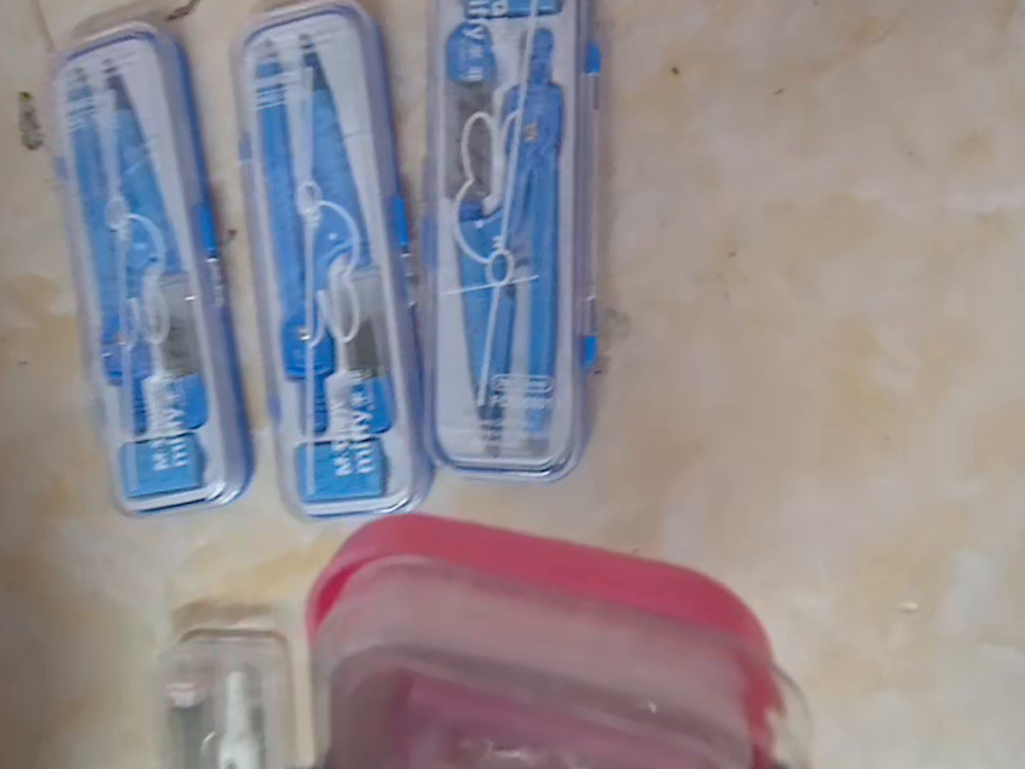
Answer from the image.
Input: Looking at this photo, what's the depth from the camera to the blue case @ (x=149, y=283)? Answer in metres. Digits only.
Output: 0.29
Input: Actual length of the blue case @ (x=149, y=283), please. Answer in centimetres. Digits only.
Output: 16
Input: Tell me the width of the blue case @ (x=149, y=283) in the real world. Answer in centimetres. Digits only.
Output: 5
